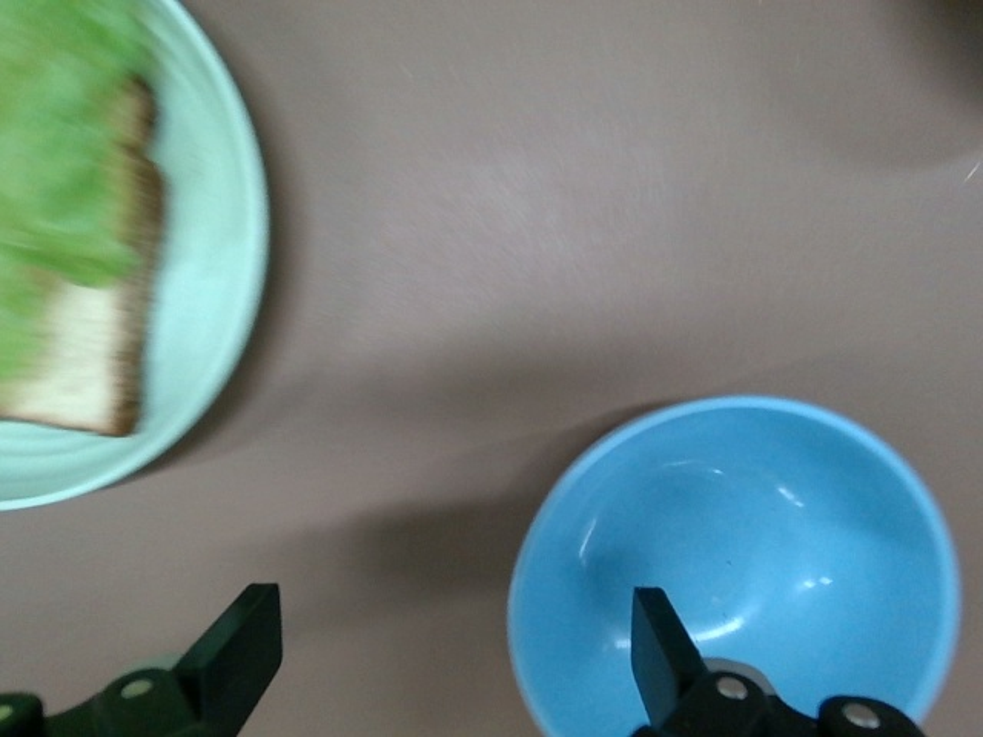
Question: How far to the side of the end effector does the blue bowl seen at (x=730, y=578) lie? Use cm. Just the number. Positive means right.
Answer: 9.7

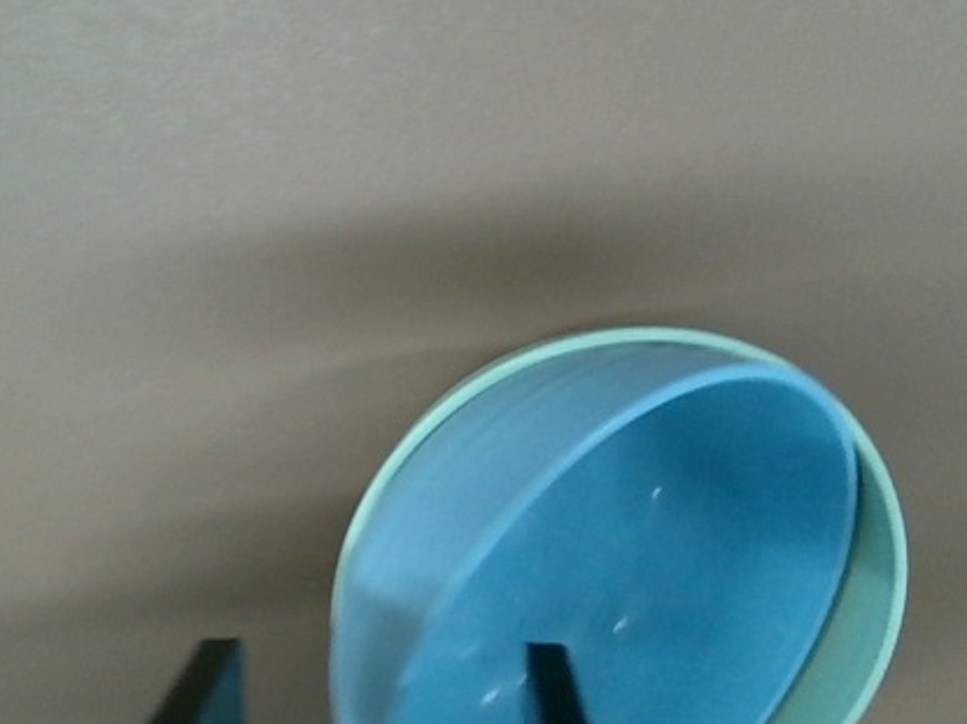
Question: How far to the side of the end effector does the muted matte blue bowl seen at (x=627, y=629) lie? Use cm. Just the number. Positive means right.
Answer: 6.5

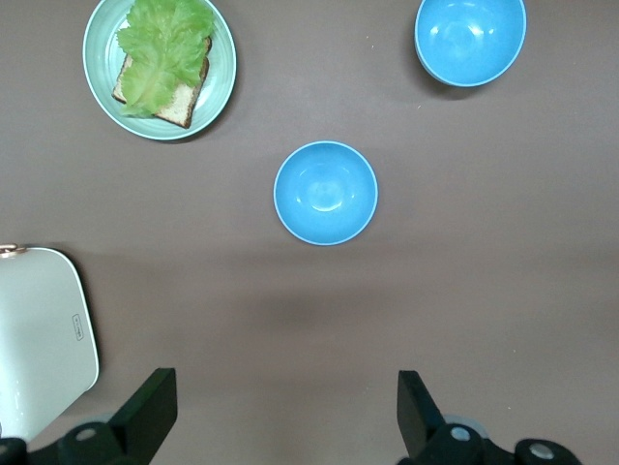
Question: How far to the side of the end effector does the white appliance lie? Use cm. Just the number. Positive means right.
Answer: -32.5

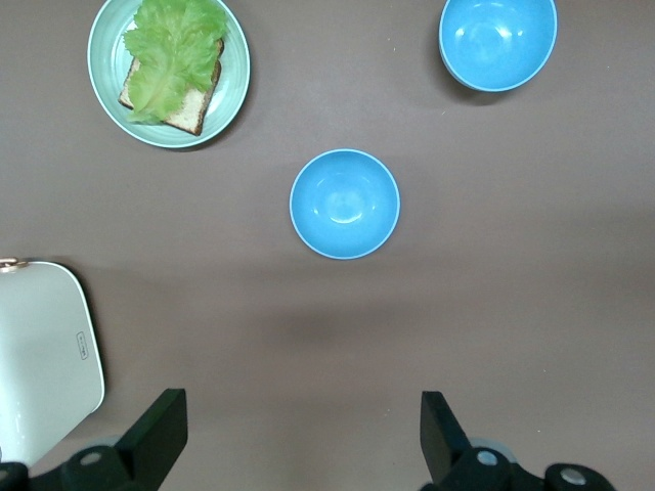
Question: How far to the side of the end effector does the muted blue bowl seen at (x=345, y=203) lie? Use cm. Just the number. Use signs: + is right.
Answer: 2.9

